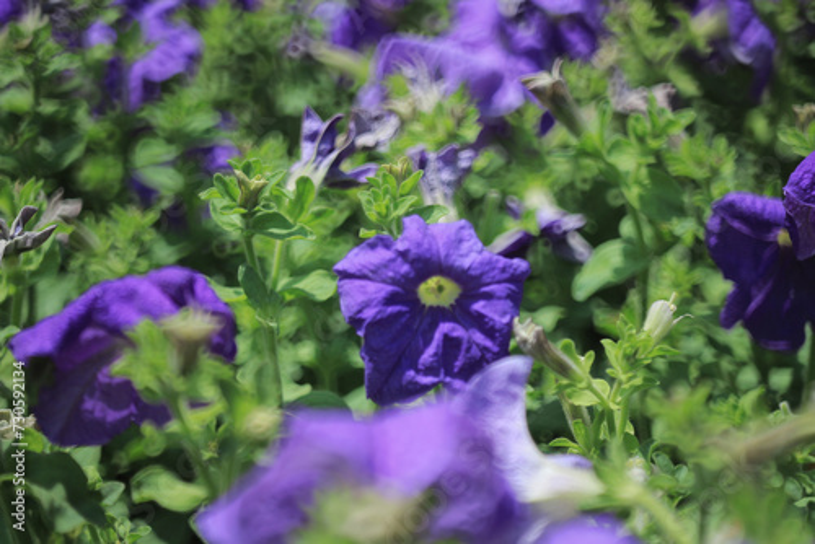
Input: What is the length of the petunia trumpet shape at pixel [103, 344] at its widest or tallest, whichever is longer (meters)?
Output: ~0.071 m.
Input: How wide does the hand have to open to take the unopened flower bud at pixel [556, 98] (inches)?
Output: ~0.4 in.
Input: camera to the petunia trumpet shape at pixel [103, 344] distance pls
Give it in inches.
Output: ~16.4 in.
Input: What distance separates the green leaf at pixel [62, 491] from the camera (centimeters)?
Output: ~41.8 cm.
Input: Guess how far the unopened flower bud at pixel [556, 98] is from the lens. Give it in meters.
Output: ~0.468 m.
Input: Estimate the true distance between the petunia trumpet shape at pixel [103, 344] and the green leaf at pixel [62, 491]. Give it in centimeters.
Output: ~5.0 cm.
